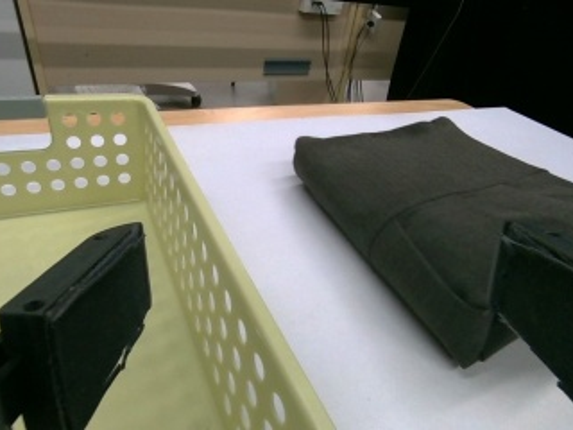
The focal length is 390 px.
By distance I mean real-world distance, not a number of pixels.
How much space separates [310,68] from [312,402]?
1.68 metres

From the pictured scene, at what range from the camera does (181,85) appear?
2.07m

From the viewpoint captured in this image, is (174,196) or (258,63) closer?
(174,196)

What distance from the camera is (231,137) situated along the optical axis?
0.43m

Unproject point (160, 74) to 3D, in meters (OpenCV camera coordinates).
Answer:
(-0.460, -0.512, 1.401)

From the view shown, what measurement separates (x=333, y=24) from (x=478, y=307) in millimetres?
1598

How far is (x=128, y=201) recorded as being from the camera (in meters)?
0.30

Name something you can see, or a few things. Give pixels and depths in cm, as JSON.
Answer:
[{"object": "garment", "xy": [436, 196], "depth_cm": 27.6}, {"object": "basket wall", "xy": [203, 269], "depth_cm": 17.6}]

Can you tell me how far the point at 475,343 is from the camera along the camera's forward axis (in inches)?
7.79

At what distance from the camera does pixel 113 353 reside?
78 millimetres

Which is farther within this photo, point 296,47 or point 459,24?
point 296,47

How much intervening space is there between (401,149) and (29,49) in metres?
1.29

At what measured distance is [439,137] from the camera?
0.39 m

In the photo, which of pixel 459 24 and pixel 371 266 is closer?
pixel 371 266

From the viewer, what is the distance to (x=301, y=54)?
1.59 metres

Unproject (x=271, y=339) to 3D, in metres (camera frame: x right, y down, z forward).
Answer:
(-0.005, 0.039, 0.122)

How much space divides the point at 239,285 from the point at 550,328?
0.09 meters

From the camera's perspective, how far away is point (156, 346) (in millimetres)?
205
